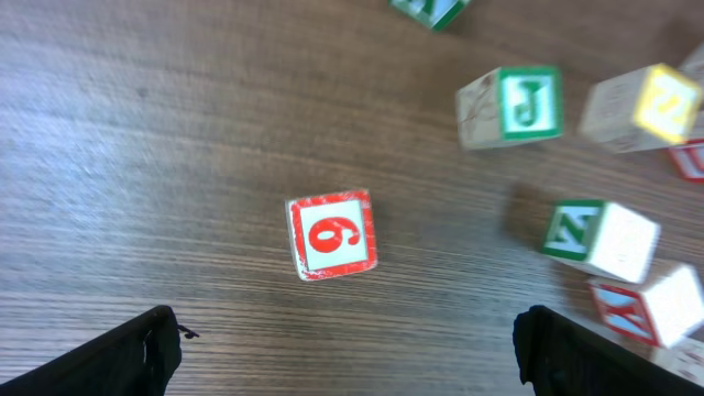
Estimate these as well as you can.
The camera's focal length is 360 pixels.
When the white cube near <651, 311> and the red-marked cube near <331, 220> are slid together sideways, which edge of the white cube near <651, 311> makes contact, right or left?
Left.
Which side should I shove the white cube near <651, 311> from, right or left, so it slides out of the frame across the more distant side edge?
Right.
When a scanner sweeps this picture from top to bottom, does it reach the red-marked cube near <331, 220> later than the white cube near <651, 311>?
No.
